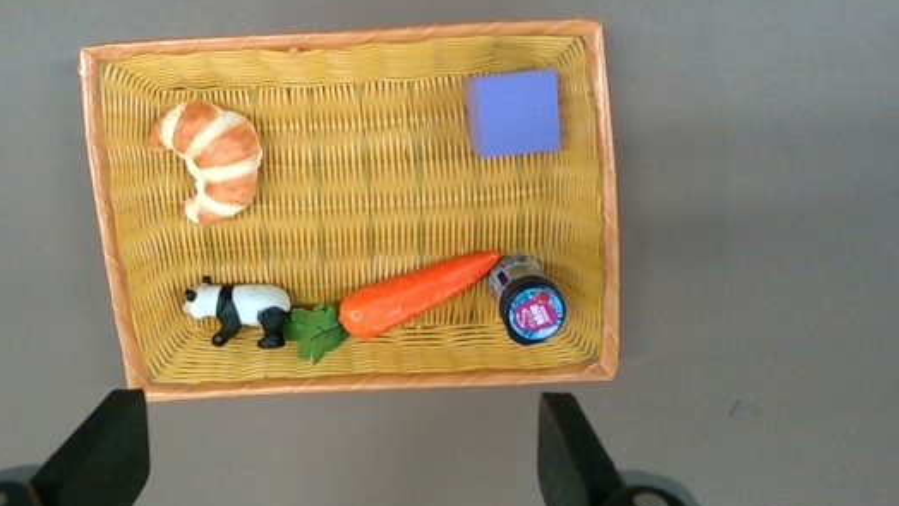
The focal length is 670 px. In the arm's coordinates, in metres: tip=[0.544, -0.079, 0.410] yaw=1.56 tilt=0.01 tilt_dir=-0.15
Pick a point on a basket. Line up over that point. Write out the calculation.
Basket: pixel (376, 189)
Spot straight below the gripper: (374, 204)
Gap right in the picture ≈ 0.002 m
Gap up in the picture ≈ 0.014 m
Picture right, in the arm's axes = (cos(yaw), sin(yaw)) = (cos(1.56), sin(1.56)) = (0.011, 1.000)
Picture up, in the arm's axes = (-sin(yaw), cos(yaw)) = (-1.000, 0.011)
Move = gap right × picture right + gap up × picture up = 0.002 × (0.011, 1.000) + 0.014 × (-1.000, 0.011) = (-0.014, 0.002) m
Goal = tip + move = (0.544, -0.079) + (-0.014, 0.002) = (0.530, -0.077) m
Length of the move = √((-0.014)² + 0.002²) = 0.014 m
Already lined up (within 0.02 m)? 0.014 < 0.02, so yes
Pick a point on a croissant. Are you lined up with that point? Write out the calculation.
Croissant: pixel (217, 143)
Spot straight below the gripper: (374, 204)
Gap right in the picture ≈ -0.121 m
Gap up in the picture ≈ 0.058 m
Picture right, in the arm's axes = (cos(yaw), sin(yaw)) = (cos(1.56), sin(1.56)) = (0.011, 1.000)
Picture up, in the arm's axes = (-sin(yaw), cos(yaw)) = (-1.000, 0.011)
Move = gap right × picture right + gap up × picture up = -0.121 × (0.011, 1.000) + 0.058 × (-1.000, 0.011) = (-0.059, -0.120) m
Goal = tip + move = (0.544, -0.079) + (-0.059, -0.120) = (0.485, -0.199) m
Length of the move = √((-0.059)² + (-0.120)²) = 0.134 m
Lined up (within 0.02 m)? 0.134 ≥ 0.02, so no
